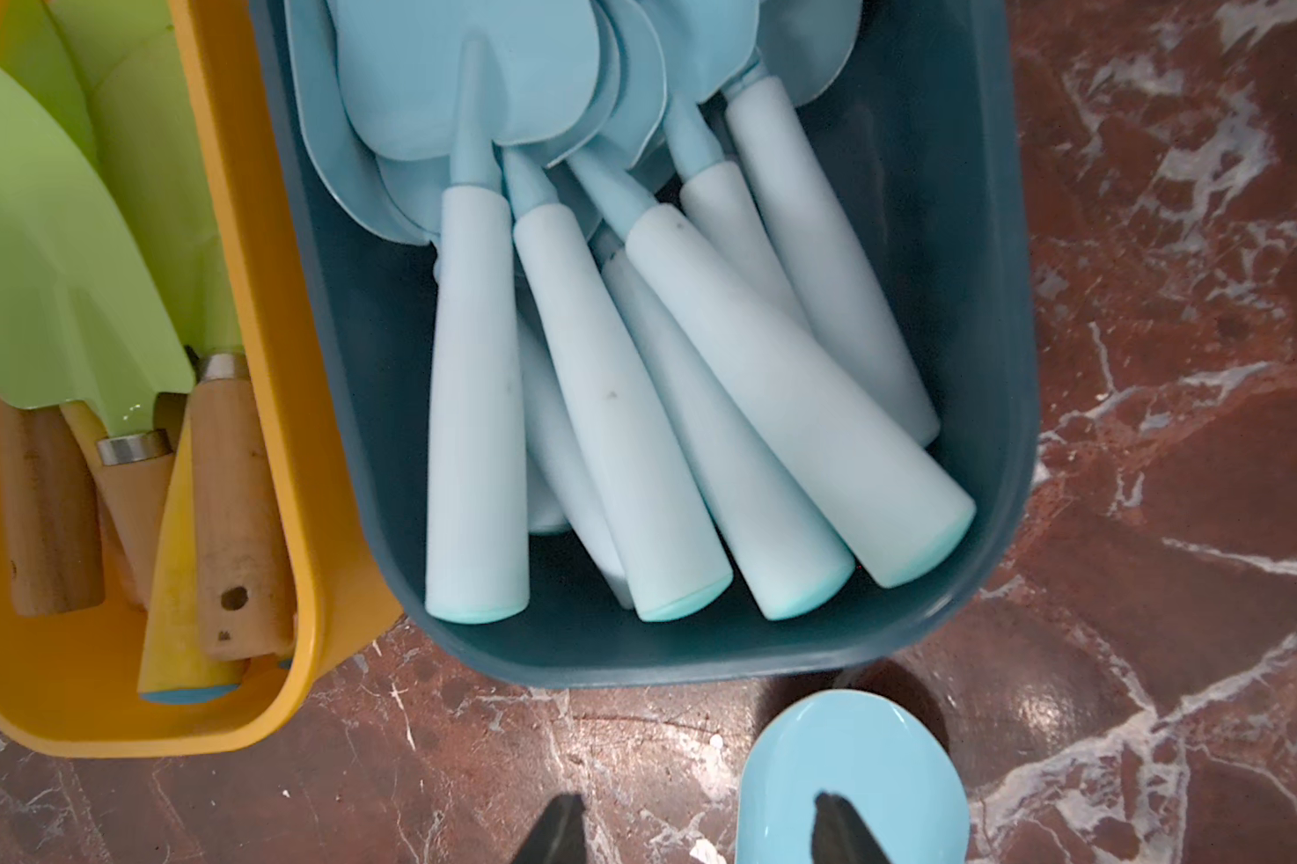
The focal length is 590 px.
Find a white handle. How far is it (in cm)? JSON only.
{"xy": [816, 241], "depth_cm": 15.7}
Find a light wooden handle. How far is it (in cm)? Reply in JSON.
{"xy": [47, 494], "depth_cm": 20.2}
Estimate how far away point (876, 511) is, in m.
0.128
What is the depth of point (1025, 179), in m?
0.172
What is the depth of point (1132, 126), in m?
0.164
